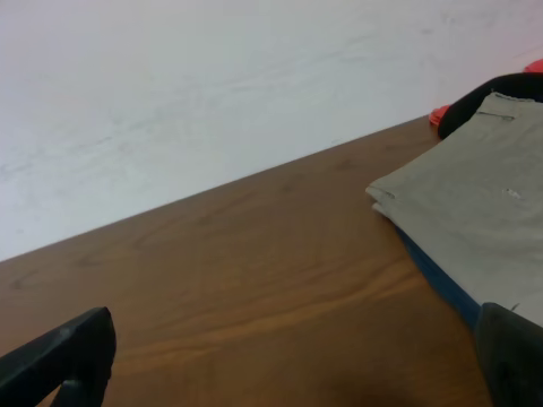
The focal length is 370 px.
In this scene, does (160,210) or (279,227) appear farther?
(160,210)

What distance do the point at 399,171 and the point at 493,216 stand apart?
5.39 inches

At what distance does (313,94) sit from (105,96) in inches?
11.97

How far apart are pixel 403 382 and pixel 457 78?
0.490 metres

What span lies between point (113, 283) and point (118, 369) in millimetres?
153

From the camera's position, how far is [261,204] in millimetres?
519

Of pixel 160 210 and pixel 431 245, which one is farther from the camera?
pixel 160 210

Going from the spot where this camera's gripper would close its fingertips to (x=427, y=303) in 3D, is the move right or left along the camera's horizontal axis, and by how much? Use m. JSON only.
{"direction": "right", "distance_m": 0.119}

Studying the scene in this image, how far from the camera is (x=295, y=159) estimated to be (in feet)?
1.979

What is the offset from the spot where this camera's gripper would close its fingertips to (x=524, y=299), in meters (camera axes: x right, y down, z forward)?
(0.176, 0.034, 0.156)

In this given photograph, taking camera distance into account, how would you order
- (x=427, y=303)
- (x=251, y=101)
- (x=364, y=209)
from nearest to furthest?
(x=427, y=303) < (x=364, y=209) < (x=251, y=101)

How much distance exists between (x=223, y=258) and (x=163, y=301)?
0.081 m

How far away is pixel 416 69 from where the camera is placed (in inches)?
21.40

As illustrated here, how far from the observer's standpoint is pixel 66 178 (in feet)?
1.968

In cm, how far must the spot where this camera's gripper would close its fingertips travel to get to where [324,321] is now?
22.6

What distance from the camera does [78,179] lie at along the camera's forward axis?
1.974 feet

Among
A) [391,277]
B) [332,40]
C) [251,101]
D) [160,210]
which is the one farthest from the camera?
[160,210]

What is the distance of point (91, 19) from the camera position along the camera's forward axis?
49.4 cm

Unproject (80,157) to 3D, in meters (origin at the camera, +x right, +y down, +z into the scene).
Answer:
(-0.295, -0.071, 0.585)

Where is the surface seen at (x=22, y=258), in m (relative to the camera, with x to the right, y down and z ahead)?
(-0.429, 0.095, 0.653)

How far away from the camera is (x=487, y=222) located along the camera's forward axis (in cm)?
32.7

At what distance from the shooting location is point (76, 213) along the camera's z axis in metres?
0.631

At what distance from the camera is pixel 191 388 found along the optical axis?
0.982 ft

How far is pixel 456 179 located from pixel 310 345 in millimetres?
248

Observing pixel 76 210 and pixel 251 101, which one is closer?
pixel 251 101

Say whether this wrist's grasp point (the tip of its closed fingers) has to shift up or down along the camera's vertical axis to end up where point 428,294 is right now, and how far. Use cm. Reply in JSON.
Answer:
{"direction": "down", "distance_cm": 4.0}

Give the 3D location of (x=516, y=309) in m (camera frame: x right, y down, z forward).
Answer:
(0.172, 0.074, 0.246)
